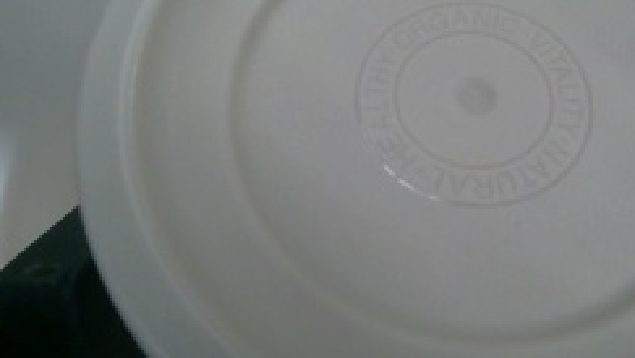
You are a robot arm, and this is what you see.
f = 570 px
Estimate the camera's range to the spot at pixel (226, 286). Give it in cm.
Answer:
It's about 5 cm away.
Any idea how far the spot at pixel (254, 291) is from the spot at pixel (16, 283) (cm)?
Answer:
It comes to 4 cm.
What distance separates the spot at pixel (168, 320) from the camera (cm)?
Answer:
The camera is 5 cm from the spot at pixel (168, 320).
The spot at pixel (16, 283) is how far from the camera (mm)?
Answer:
I'd say 72 mm.
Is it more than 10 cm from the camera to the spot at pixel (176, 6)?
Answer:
no
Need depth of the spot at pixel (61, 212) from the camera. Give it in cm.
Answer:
It's roughly 10 cm from the lens.
